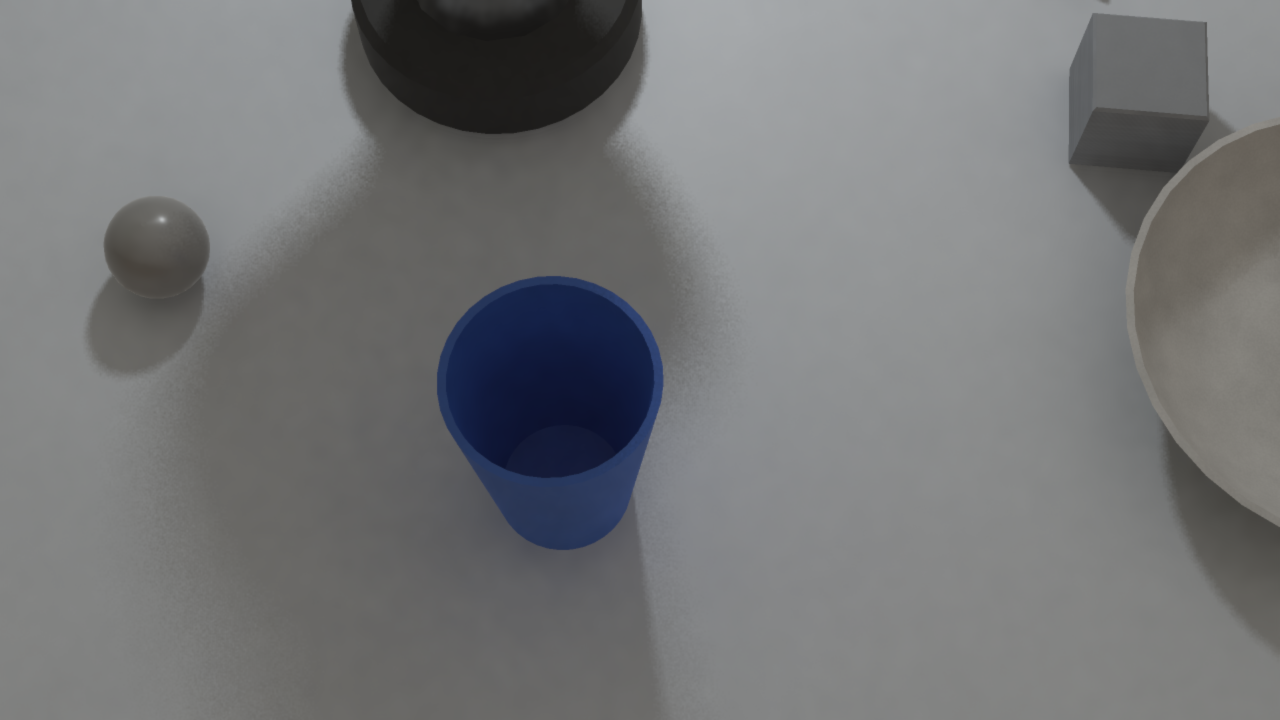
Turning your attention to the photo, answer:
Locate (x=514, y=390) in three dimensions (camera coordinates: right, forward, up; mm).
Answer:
(-45, 643, -11)

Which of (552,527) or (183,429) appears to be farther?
(183,429)

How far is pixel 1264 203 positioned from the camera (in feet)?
2.304

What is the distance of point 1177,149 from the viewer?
707 millimetres

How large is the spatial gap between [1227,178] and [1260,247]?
0.108 feet

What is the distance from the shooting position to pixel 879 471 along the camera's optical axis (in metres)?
0.677

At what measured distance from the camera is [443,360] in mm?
577

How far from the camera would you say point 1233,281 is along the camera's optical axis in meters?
0.702

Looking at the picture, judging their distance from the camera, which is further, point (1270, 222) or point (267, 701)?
point (1270, 222)

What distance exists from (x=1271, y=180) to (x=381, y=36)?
35.4 centimetres

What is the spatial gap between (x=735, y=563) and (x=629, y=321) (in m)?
0.124

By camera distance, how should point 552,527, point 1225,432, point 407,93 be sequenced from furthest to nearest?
1. point 407,93
2. point 1225,432
3. point 552,527

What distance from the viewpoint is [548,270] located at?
0.709m

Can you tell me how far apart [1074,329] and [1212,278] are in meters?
0.057

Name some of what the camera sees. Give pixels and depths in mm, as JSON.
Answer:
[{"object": "block", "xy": [1138, 92], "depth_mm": 688}]

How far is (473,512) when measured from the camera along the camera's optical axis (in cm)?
67.1

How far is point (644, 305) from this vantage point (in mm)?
703

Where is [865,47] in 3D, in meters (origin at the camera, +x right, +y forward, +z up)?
(0.094, 0.748, 0.131)
